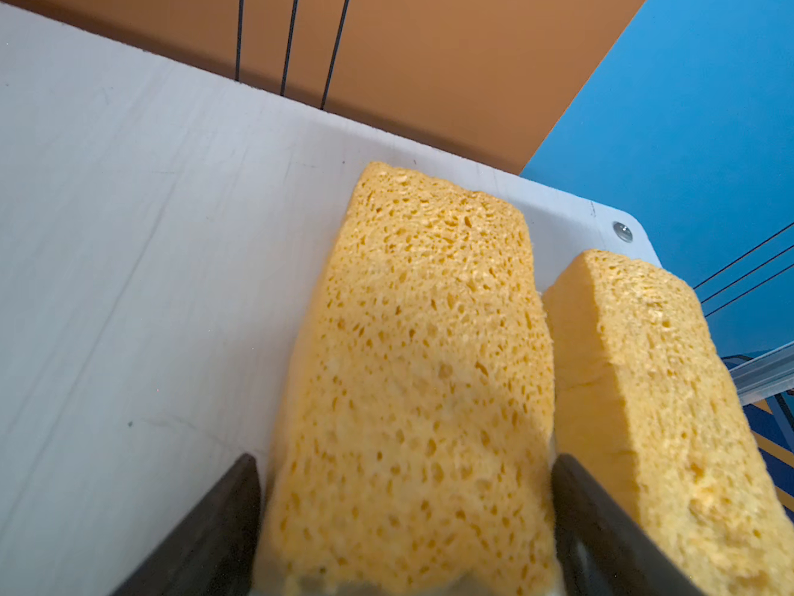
Straight-line distance, gripper fingertips to the yellow sponge at (651, 417)? No need to be exact. Answer: around 74 mm
